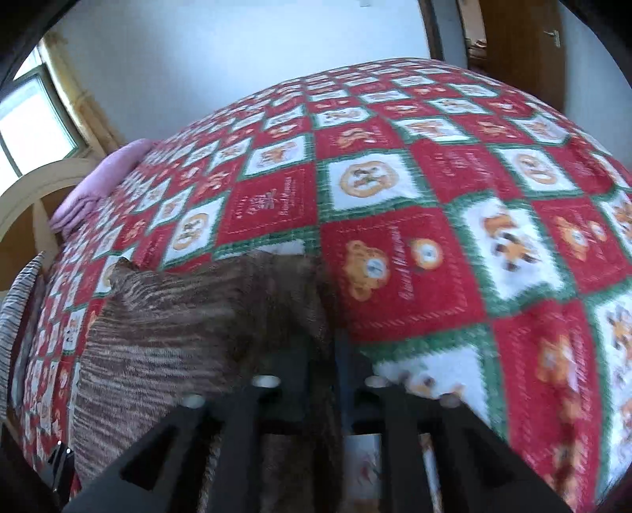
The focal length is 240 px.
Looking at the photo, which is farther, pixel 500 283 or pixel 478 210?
pixel 478 210

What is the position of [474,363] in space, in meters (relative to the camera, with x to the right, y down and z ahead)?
(0.081, 0.048, 0.101)

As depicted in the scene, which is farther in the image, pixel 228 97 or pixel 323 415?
pixel 228 97

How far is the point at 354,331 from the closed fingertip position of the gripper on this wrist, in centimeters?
1.9

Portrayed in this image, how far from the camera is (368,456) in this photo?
0.089 m

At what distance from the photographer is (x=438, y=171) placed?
0.606 feet

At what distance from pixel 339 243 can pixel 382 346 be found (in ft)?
0.255

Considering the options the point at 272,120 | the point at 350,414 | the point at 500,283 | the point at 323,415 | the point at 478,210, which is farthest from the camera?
the point at 272,120

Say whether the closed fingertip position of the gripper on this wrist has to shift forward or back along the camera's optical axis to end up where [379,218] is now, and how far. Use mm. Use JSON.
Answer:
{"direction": "forward", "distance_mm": 42}

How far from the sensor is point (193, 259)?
207 mm

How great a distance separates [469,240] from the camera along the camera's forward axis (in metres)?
0.141

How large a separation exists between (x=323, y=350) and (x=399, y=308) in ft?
0.161

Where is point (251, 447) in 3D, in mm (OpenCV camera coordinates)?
(-17, 44, 47)

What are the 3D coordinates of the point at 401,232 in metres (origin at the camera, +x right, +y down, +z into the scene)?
(0.057, -0.027, 0.159)

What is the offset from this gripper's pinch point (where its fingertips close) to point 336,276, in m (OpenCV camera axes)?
(0.010, -0.033, 0.024)

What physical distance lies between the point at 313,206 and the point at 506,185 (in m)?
0.176

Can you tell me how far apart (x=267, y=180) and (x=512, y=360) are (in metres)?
0.262

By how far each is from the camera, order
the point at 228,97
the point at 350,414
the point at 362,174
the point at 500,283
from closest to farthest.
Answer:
the point at 350,414, the point at 500,283, the point at 362,174, the point at 228,97

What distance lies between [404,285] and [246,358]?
9.8 centimetres

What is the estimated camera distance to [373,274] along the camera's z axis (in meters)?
0.148

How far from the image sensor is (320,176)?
21.9 cm

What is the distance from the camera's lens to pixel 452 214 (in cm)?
15.6

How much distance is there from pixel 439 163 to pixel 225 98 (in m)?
1.859

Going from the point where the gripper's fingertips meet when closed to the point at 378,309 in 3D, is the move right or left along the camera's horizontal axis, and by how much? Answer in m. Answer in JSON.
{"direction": "right", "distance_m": 0.033}

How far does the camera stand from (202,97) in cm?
131.1

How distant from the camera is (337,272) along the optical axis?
0.508ft
